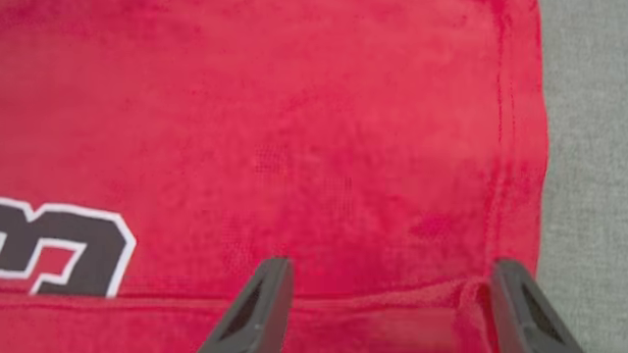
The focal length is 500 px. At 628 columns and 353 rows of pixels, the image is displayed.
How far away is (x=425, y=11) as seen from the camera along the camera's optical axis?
8.93 inches

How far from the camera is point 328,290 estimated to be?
17.4 cm

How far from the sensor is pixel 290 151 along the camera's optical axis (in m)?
0.201

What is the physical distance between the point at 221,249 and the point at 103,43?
0.117 metres

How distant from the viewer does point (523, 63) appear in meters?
0.207

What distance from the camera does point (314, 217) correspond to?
187mm

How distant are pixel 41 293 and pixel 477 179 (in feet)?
0.528

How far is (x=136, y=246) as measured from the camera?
0.627 ft

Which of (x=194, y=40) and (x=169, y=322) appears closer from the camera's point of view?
(x=169, y=322)

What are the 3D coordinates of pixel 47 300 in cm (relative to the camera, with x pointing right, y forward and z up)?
(-8.8, 17.9, -4.1)

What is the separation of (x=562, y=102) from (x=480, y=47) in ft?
0.140

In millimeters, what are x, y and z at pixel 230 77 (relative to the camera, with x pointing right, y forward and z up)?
(-35, 222, 42)

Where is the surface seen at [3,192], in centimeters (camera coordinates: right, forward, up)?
(-11.9, 21.0, -0.6)

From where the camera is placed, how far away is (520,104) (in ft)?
0.651

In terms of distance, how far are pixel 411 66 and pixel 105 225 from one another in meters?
0.136

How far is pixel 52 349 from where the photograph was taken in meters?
0.172

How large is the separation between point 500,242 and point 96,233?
0.147 meters

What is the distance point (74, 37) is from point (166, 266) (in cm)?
12.4

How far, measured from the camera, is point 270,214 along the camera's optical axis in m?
0.189

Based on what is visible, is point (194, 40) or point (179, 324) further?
point (194, 40)
